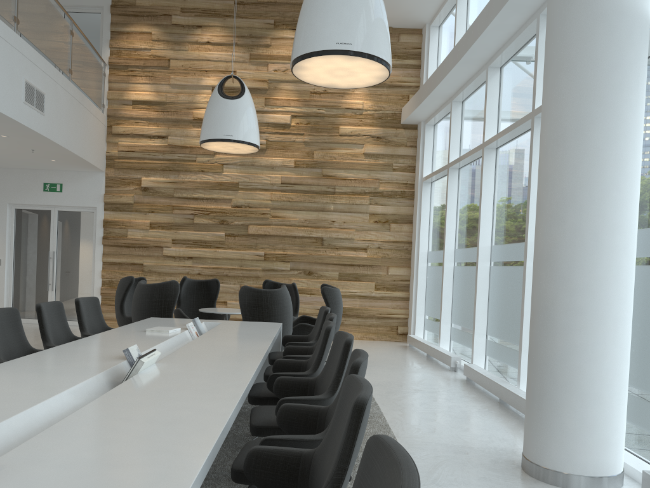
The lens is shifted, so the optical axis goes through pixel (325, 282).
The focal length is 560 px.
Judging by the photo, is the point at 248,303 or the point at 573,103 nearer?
the point at 573,103

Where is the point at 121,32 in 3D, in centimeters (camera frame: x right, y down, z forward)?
(-402, -495, 1111)

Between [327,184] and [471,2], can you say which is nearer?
[471,2]

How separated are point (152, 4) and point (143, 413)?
429 inches

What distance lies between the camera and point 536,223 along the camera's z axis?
13.3ft

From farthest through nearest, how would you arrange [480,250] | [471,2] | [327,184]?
[327,184]
[471,2]
[480,250]

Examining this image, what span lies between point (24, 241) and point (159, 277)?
287 cm

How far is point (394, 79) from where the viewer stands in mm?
11004

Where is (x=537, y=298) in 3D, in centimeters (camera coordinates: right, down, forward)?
(149, 11, 395)

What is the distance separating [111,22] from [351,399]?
11.4 metres

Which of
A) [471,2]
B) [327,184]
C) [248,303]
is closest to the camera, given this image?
[248,303]

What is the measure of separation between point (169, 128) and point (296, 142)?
8.30ft

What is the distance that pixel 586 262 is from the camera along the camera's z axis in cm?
369

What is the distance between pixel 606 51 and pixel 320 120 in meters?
7.87

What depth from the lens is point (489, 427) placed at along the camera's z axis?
5171 mm

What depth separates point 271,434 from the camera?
11.0 ft

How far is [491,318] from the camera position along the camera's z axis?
7.56m

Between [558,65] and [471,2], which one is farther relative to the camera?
[471,2]

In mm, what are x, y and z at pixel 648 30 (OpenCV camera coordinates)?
(2151, -1680, 3744)

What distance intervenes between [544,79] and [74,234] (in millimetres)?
9899

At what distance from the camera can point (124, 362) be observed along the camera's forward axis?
3576 mm

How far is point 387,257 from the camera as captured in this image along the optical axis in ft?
36.5

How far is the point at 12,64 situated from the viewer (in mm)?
7056
